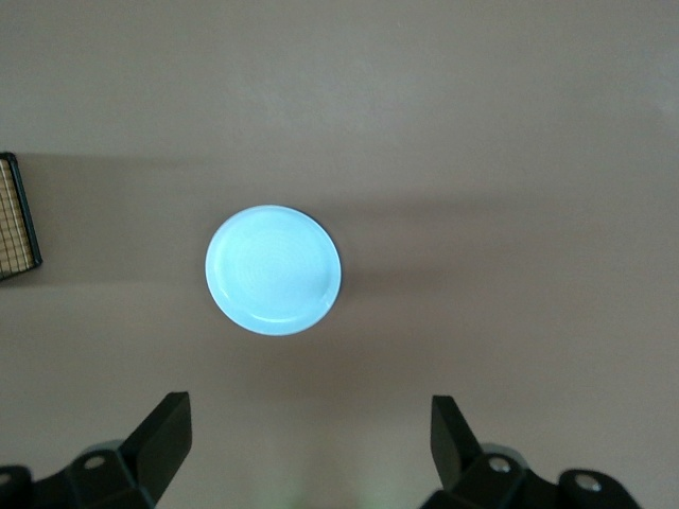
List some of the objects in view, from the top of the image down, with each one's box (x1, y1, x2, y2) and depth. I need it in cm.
1. black wire mesh basket: [0, 153, 42, 281]; 55.9 cm
2. light blue plate: [206, 205, 342, 335]; 57.8 cm

